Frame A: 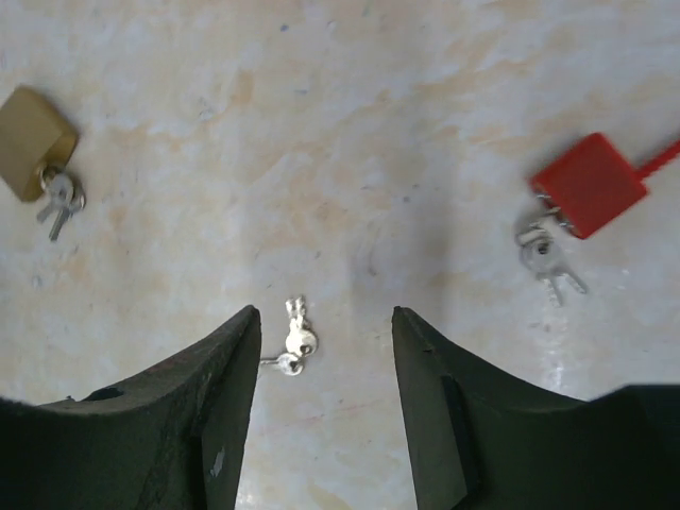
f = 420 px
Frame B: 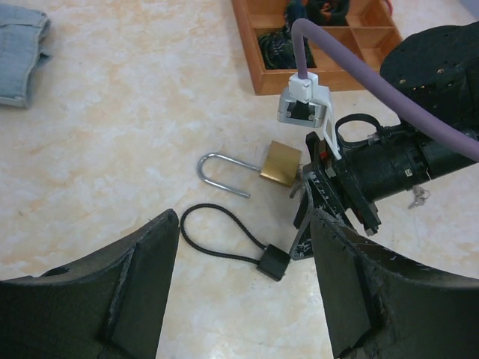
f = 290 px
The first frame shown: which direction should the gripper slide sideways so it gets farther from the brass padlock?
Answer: right
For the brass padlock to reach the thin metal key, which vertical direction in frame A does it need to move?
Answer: down
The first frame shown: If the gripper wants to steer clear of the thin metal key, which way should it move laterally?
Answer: left
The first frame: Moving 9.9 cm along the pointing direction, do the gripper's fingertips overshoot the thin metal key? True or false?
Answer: true
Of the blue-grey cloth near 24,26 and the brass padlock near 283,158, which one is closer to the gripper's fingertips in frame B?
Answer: brass padlock
